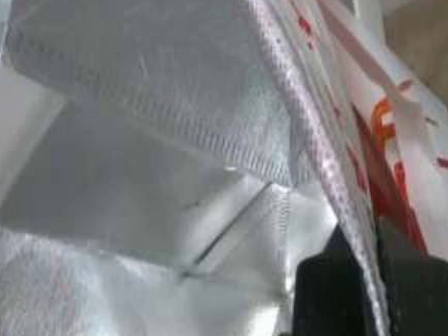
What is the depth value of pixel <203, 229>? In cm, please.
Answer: 26.4 centimetres
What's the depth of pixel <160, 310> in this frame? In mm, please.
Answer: 266 millimetres
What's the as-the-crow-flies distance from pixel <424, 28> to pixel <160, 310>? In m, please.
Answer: 1.263 metres
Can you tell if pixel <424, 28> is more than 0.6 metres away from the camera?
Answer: yes
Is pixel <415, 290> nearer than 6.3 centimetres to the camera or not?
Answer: no
